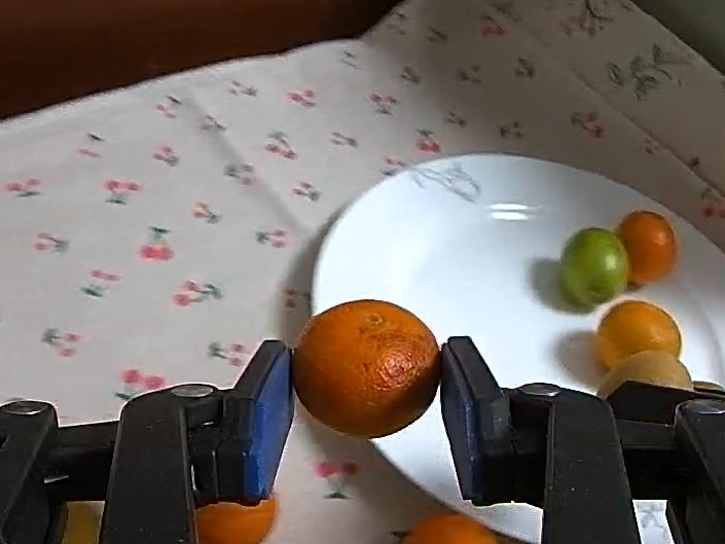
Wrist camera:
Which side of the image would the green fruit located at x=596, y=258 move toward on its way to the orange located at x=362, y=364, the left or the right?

left

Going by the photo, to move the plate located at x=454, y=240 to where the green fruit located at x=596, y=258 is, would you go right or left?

right

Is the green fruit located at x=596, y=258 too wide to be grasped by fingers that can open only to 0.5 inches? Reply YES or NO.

YES

